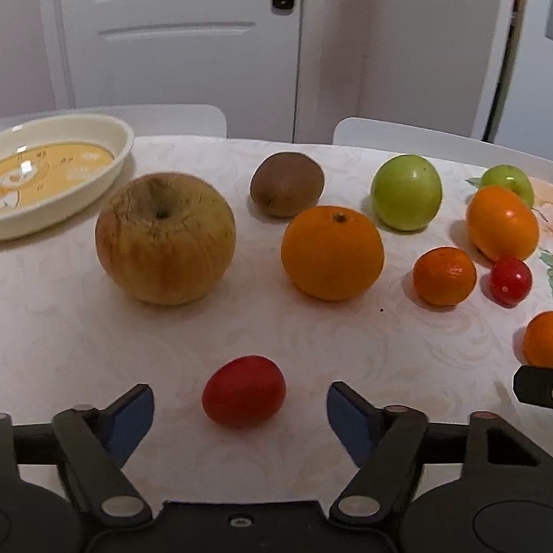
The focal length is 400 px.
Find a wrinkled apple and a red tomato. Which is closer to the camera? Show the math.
Wrinkled apple: pixel (166, 238), depth ≈ 17.9 cm
Red tomato: pixel (243, 398), depth ≈ 15.6 cm
Comparison: 15.6 < 17.9
Closer: red tomato
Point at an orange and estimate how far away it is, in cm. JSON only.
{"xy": [332, 253], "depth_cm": 20.0}
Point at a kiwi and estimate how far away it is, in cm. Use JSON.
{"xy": [286, 184], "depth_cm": 26.2}
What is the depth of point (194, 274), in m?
0.19
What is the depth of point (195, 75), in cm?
110.1
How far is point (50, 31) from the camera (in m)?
0.97
